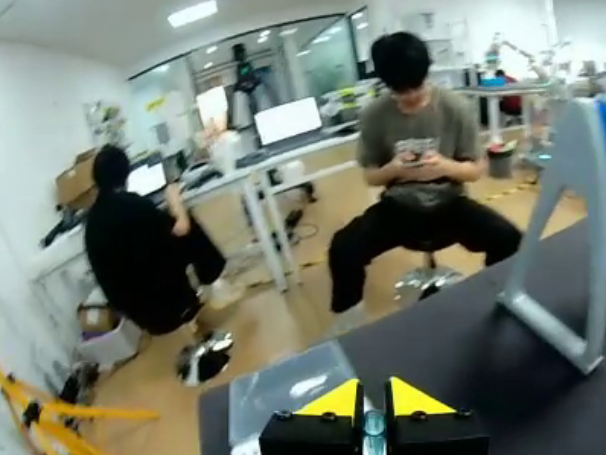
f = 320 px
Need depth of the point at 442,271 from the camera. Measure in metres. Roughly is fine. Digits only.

1.4

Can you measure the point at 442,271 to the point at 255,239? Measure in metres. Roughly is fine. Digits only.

1.6

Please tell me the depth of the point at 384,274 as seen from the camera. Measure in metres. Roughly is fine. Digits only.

1.8

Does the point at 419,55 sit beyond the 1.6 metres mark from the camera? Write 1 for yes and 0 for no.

0

